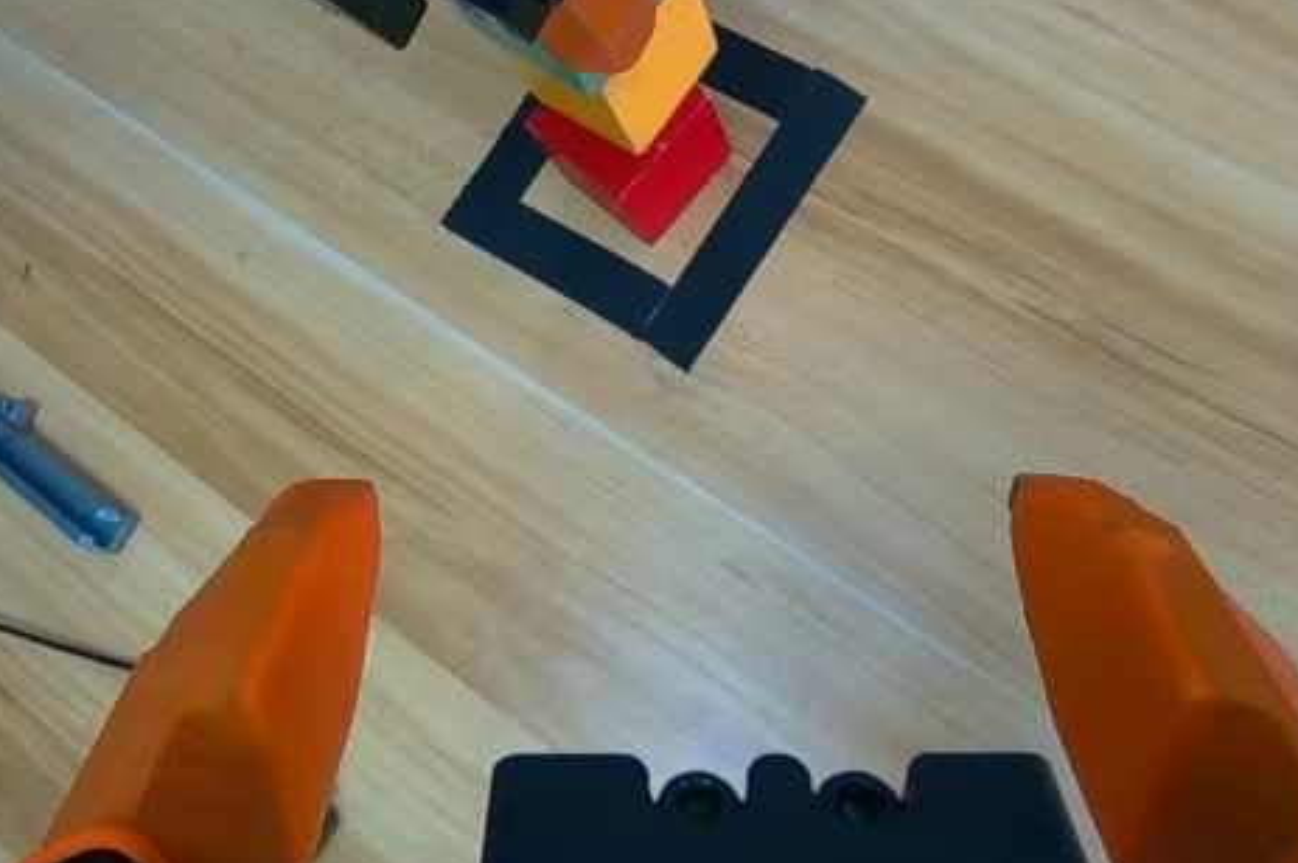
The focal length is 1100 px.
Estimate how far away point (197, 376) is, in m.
0.383
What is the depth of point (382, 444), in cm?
36.2
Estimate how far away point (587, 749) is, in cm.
33.0
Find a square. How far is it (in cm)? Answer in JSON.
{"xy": [674, 318], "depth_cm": 34.5}
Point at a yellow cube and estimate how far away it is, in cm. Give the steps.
Location: (637, 96)
Edge pixels: (566, 113), (712, 29)
Size in the image = √((712 − 566)² + (113 − 29)²) = 168 px
Physical size ≈ 4.5 cm
Distance = focal length × physical size ÷ size in the image = 1100 × 4.5 ÷ 168 = 29.5 cm
